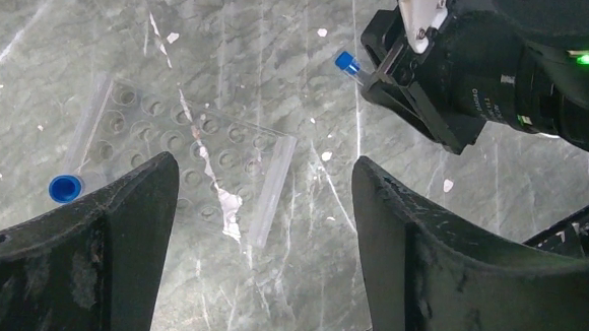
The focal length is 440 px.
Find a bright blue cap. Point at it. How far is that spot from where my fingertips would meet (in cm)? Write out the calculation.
Where the fingertips would meet: pixel (264, 162), depth ≈ 14.9 cm
Bright blue cap: pixel (66, 184), depth ≈ 21.1 cm
Ahead = object depth - fingertip depth = 21.1 - 14.9 = 6.2 cm
Right of the fingertips ≈ -9.8 cm
Down from the fingertips ≈ 1.8 cm
Distance = √(ahead² + right² + down²) = √(6.2² + (-9.8)² + 1.8²) = 11.7 cm
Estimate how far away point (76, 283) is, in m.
0.076
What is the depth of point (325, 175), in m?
0.329
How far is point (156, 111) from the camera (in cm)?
30.3
